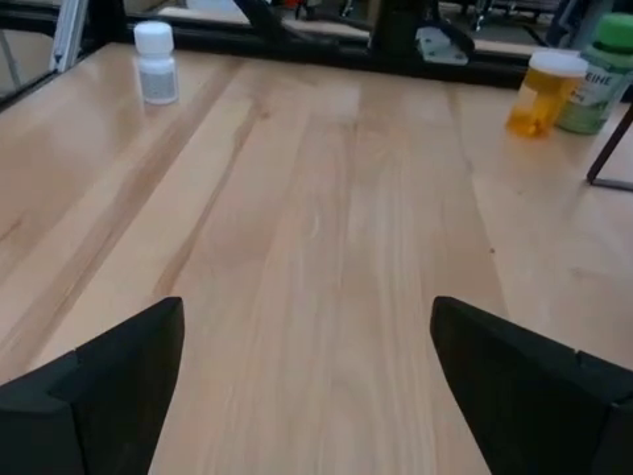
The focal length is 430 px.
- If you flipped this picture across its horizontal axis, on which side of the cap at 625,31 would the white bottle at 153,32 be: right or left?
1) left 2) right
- 1)
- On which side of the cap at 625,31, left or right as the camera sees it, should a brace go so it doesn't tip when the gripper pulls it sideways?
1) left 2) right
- 1)
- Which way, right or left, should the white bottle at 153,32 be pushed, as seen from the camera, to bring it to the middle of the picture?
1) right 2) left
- 1)
